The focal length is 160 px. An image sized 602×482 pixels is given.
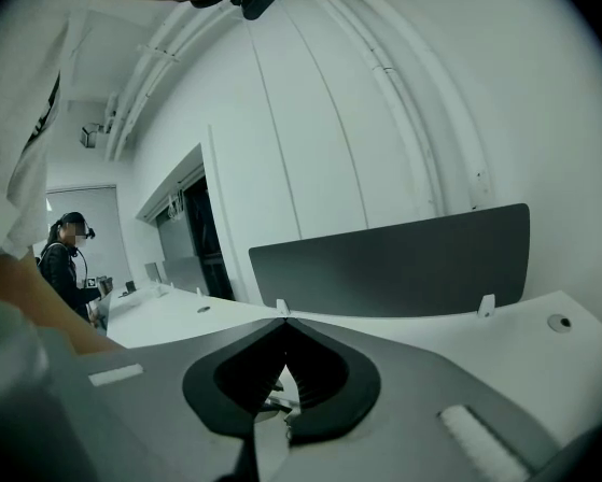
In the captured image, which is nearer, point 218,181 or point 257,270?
point 257,270

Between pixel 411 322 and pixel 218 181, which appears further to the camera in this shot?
pixel 218 181

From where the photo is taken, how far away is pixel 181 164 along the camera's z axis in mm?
987

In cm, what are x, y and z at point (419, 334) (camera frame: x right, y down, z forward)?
(28.5, 22.4, 32.0)

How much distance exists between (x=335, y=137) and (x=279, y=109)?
0.310 metres

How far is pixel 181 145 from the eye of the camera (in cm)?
94.6

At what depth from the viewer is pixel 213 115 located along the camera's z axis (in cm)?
77.0

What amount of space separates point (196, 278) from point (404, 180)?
1.135m

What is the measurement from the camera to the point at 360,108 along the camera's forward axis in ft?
1.614

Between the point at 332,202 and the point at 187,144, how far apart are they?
3.695 ft

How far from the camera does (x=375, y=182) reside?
0.538 m

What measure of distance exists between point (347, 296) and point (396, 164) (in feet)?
1.540

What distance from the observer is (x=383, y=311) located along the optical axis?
0.392 metres

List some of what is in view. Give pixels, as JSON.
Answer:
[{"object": "person", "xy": [65, 259]}]

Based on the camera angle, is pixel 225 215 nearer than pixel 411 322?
No

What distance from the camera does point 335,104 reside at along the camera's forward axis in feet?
1.710

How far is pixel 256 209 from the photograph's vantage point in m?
0.758

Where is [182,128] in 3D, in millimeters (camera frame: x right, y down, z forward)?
(-920, -882, 920)
